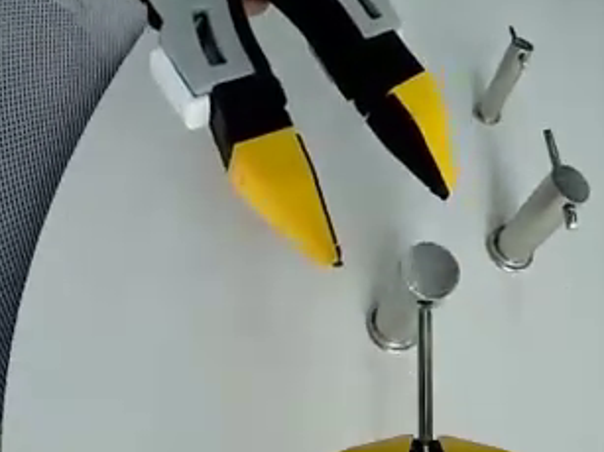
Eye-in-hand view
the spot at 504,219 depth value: 0.207 m
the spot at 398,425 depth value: 0.158 m
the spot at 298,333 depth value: 0.180 m
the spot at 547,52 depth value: 0.292 m
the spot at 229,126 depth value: 0.125 m
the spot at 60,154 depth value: 0.258 m
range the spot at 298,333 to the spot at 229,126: 0.097 m
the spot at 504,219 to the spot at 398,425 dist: 0.124 m
